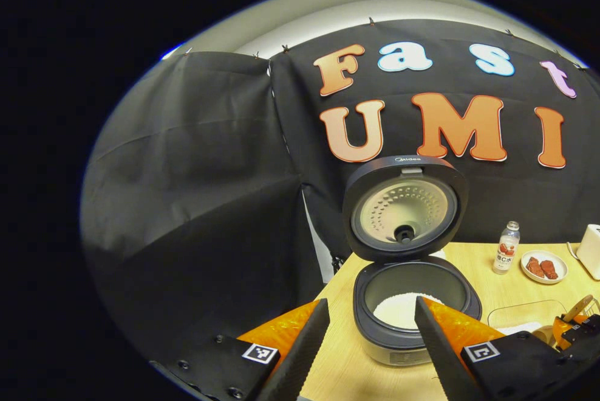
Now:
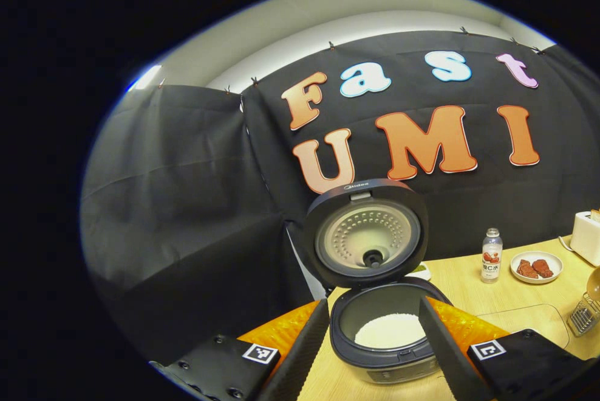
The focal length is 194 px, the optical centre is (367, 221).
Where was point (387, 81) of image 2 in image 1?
[428, 62]
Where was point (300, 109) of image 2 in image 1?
[333, 76]
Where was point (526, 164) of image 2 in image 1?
[552, 166]
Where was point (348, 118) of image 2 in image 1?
[383, 91]
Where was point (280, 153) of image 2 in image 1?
[306, 116]
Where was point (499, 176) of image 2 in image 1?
[525, 172]
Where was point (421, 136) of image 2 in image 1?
[457, 120]
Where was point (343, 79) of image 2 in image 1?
[382, 54]
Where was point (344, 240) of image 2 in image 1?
[381, 212]
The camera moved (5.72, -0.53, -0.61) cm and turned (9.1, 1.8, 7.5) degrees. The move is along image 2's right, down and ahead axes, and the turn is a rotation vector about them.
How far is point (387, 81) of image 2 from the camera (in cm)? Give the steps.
Same point in image 1: (428, 62)
Lens distortion: too large to triangulate
Depth ≈ 61.6 cm
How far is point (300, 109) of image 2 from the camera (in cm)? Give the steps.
Same point in image 1: (333, 76)
Lens distortion: too large to triangulate
Depth ≈ 79.8 cm
